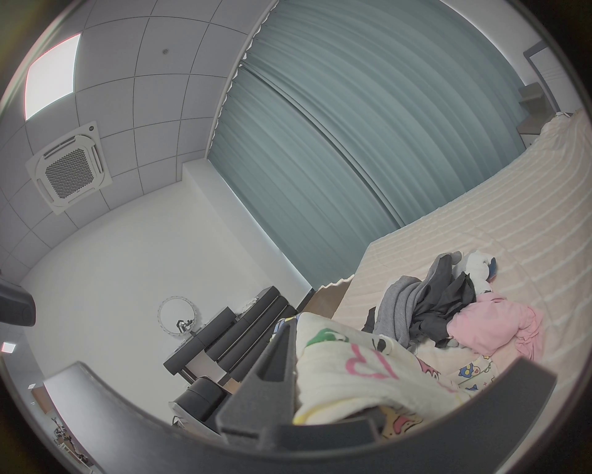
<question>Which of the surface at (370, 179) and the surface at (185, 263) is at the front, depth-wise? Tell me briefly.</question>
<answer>The surface at (370, 179), I think.</answer>
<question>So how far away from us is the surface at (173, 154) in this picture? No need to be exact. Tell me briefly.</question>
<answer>I'd estimate 180 cm.</answer>
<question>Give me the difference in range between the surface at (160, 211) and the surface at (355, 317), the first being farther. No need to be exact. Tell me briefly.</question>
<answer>I'd say 131 cm.</answer>
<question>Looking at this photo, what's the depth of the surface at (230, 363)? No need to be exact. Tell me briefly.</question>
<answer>The depth is 142 cm.</answer>
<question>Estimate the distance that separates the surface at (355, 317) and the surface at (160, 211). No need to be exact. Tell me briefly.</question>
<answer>roughly 281 cm</answer>
